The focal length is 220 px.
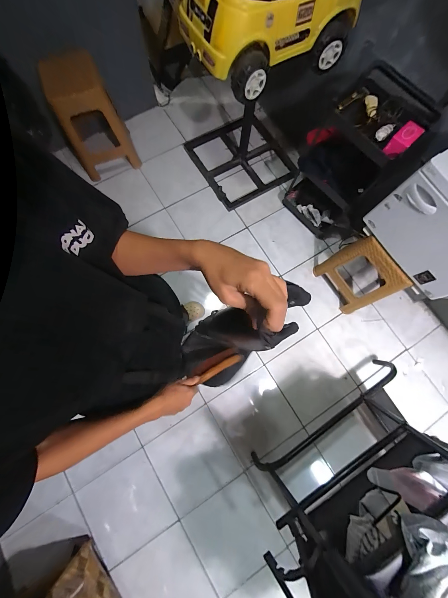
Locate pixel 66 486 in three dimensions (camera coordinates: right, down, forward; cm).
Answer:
(-80.3, 95.9, 113.3)

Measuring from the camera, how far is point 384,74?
2.949ft

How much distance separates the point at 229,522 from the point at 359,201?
1.806m

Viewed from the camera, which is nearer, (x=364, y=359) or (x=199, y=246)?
(x=199, y=246)

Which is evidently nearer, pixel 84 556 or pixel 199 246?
pixel 199 246

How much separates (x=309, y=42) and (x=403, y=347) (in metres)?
1.627

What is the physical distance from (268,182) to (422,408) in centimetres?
168.3

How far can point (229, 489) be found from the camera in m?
1.206

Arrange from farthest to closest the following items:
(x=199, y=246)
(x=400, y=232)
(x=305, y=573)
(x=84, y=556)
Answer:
1. (x=84, y=556)
2. (x=400, y=232)
3. (x=305, y=573)
4. (x=199, y=246)

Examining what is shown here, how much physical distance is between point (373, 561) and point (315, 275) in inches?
48.96

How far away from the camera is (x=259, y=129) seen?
1.625m

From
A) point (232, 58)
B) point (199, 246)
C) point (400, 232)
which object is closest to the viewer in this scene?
point (199, 246)

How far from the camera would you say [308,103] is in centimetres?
121.3

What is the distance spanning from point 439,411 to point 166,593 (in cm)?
169.9

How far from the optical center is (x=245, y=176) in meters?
1.560

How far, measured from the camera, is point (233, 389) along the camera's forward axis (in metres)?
1.287

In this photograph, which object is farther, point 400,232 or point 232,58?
point 400,232

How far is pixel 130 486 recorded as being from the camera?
1.167 m

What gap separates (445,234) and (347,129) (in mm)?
594

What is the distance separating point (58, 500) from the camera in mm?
1129

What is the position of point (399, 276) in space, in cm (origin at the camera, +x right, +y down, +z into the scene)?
(78.3, -10.2, 99.0)

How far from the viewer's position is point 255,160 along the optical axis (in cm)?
160.9

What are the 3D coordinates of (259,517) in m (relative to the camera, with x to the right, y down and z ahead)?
(0.184, 1.119, 1.139)
